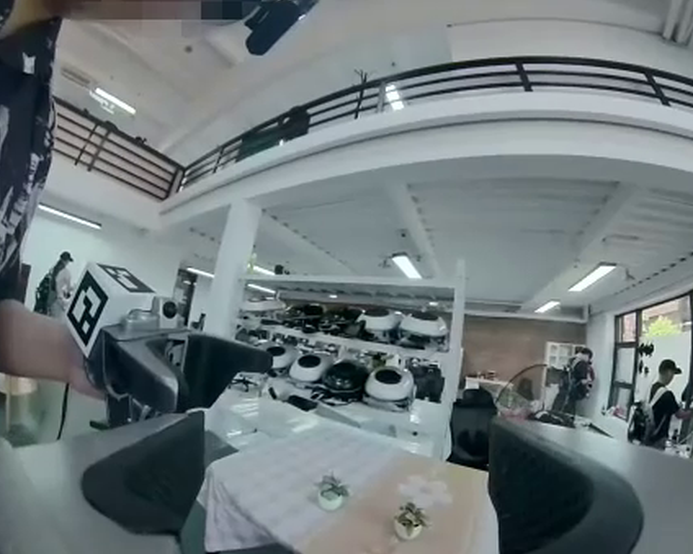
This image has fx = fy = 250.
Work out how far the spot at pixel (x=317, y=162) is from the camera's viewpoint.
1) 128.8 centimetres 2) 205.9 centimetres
2
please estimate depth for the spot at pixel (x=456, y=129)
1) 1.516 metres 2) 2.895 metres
1
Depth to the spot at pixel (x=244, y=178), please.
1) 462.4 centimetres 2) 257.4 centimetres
2
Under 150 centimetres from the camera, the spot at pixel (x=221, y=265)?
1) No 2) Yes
1
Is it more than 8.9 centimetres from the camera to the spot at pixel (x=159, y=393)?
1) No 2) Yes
2
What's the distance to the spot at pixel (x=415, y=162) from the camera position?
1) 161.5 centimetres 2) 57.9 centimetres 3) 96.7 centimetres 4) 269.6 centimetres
1
